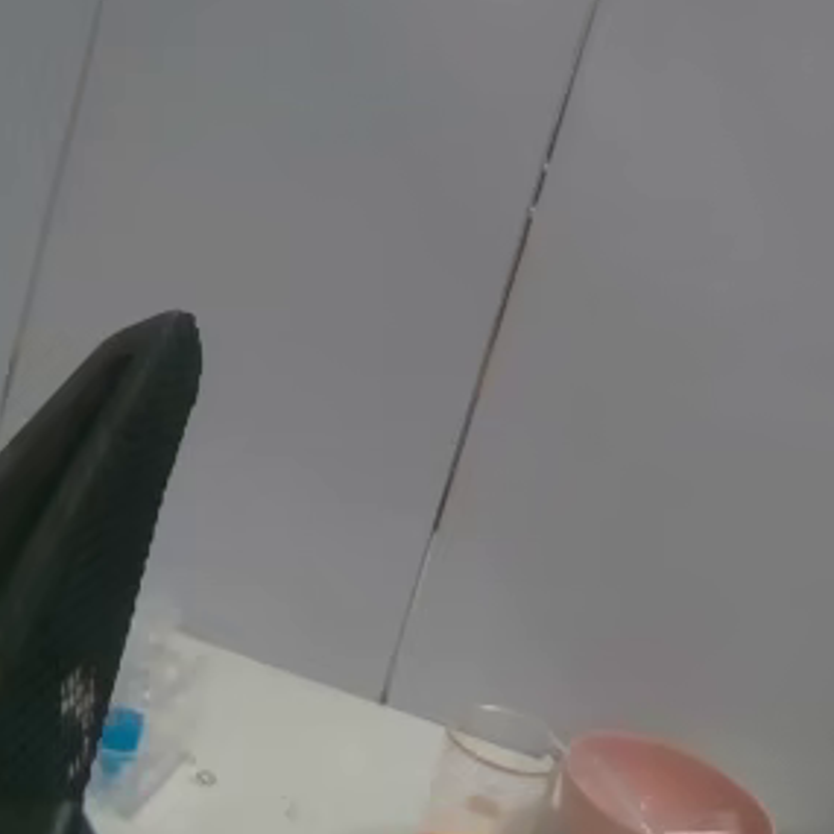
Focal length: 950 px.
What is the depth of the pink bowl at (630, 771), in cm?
66.1
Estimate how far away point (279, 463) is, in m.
0.808
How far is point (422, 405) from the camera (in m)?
0.786
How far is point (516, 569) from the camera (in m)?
0.789
